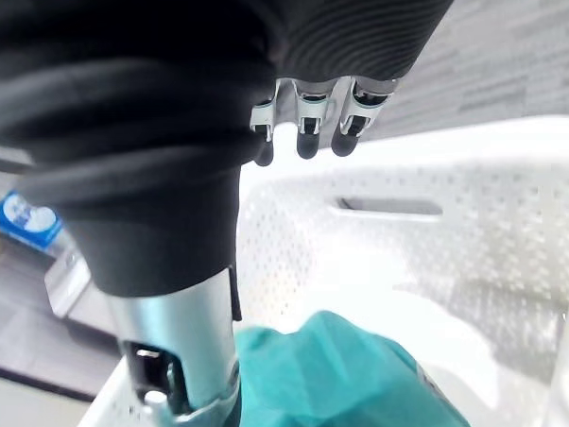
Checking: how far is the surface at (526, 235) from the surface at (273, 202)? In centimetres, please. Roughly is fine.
Approximately 21 centimeters
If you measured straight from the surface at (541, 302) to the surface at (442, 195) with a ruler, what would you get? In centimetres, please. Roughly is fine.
Approximately 10 centimeters
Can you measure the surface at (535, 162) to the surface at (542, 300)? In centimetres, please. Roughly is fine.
Approximately 11 centimeters
